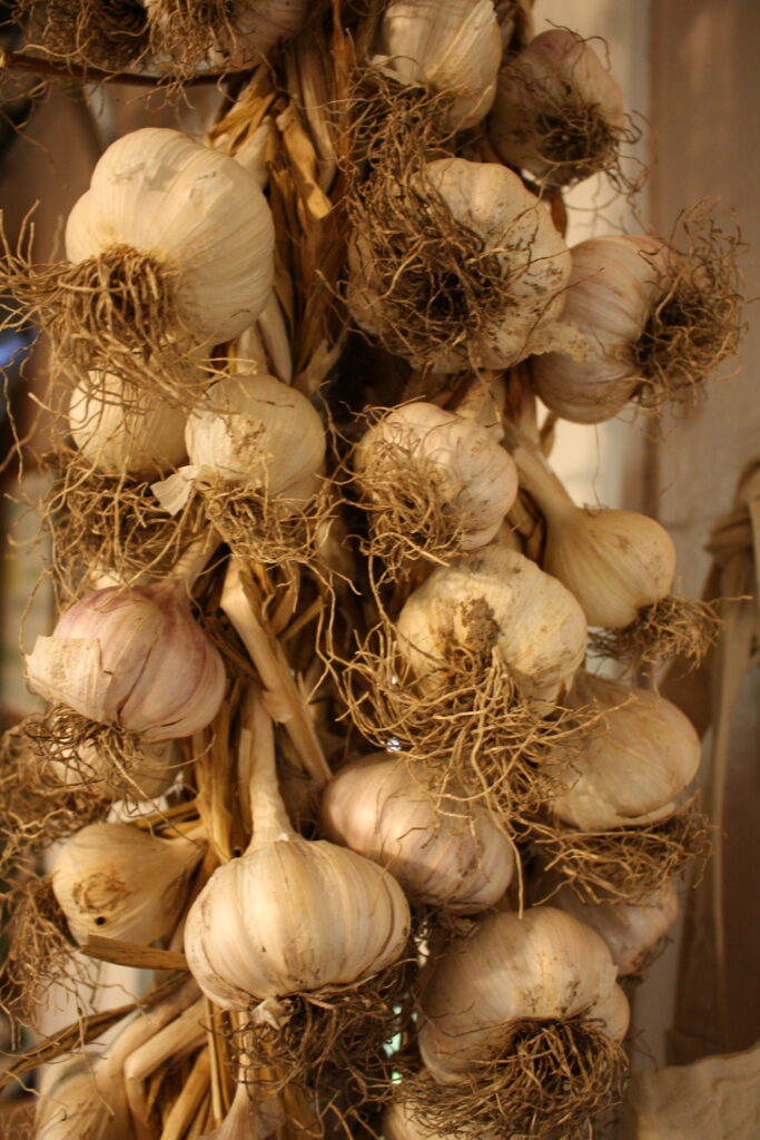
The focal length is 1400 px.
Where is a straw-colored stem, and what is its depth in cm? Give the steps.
Location: (272, 669)
Opposite edges: (230, 560), (324, 784)
Apparent size = √((324 − 230)² + (784 − 560)²) = 243 px
Real size ≈ 6.2 cm
Distance = focal length × real size ÷ apparent size = 1400 × 6.2 ÷ 243 = 35.7 cm
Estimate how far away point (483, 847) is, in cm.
35.3
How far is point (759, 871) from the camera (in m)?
0.419
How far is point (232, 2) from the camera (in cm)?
34.9
